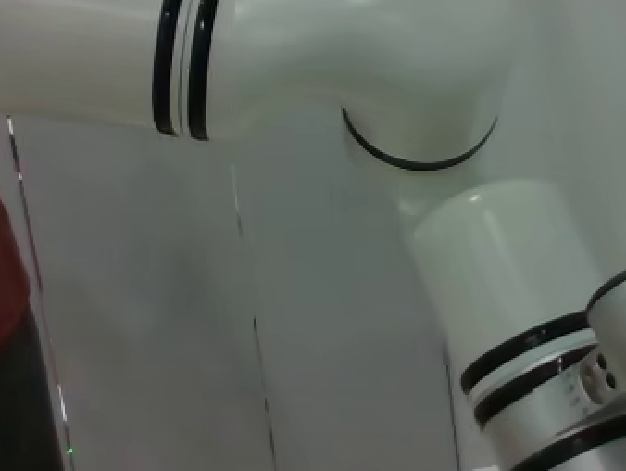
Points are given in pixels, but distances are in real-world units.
Determine the distance from the point at (62, 314) to the point at (8, 379).
Roughly 0.84 metres in a straight line.
Determine the distance from the point at (613, 12) to the point at (249, 466).
Roughly 1.22 metres in a straight line.
Determine the distance from the point at (241, 421) to the point at (254, 425).
Roughly 0.03 metres in a straight line.
distance camera the point at (62, 314)
Close to 2.09 metres.
What's the z-distance of the point at (254, 425) from the camera?
It's 2.18 metres away.
